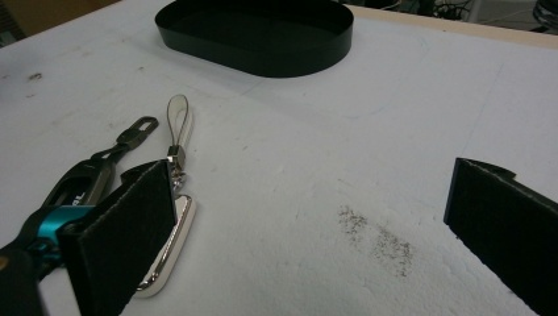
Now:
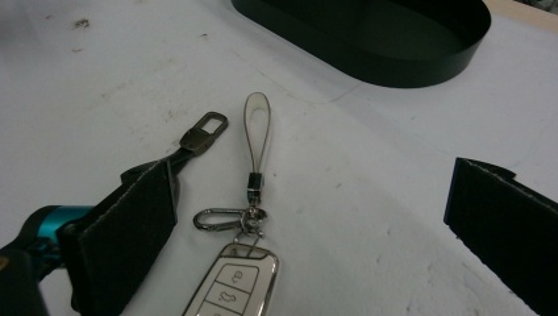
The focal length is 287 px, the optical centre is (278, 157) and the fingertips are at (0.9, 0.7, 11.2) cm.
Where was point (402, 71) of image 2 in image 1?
[292, 62]
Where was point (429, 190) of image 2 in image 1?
[315, 138]
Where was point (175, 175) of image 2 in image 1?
[113, 165]
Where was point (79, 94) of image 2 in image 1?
[32, 125]
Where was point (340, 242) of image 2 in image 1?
[245, 184]
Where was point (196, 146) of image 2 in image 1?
[130, 140]
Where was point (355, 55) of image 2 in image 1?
[256, 58]
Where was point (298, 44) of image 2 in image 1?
[217, 61]
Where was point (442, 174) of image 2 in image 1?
[326, 126]
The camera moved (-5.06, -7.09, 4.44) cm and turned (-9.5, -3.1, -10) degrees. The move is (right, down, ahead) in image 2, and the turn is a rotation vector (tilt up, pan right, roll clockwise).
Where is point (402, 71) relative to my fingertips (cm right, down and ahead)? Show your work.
In image 1: (292, 62)
Lens distortion: small
With the camera's turn undone = (292, 62) rotated by (9.5, 3.1, 10) degrees = (331, 11)
Disparity in x = 331 - 402 = -71 px
Pixels from centre = 331 - 278 = 53 px
Depth = (focal length * move right - pixels from centre * move ahead) / disparity = (287 * (-5.06) - 53 * 4.44) / (-71) = (-1452.22 - 235.32) / (-71) = -1687.54 / (-71) = 23.8 cm
Right of the camera = (x - centre x) * depth / focal length = (402 - 278) * 23.8 / 287 = 10.3 cm
Down from the camera = (y - centre y) * depth / focal length = (71 - 157) * 23.8 / 287 = -7.1 cm
From the fingertips = (right, down, depth) - fingertips = (10.3, -7.1, 23.8) - (0.9, 0.7, 11.2) = (9.4, -7.8, 12.6) cm
Between the fingers? no
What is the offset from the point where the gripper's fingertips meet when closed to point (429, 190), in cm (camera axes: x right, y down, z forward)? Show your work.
In image 1: (315, 138)
Lens distortion: small
With the camera's turn undone = (315, 138) rotated by (9.5, 3.1, 10) degrees = (339, 97)
Disparity in y = 97 - 190 = -93 px
Pixels from centre = 97 - 157 = -60 px
Depth = (focal length * move down - pixels from centre * move ahead) / disparity = (287 * (-7.09) - (-60) * 4.44) / (-93) = (-2034.83 - (-266.4)) / (-93) = -1768.43 / (-93) = 19.0 cm
Right of the camera = (x - centre x) * depth / focal length = (429 - 278) * 19.0 / 287 = 10.0 cm
Down from the camera = (y - centre y) * depth / focal length = (190 - 157) * 19.0 / 287 = 2.2 cm
From the fingertips = (right, down, depth) - fingertips = (10.0, 2.2, 19.0) - (0.9, 0.7, 11.2) = (9.1, 1.5, 7.8) cm
Between the fingers? no
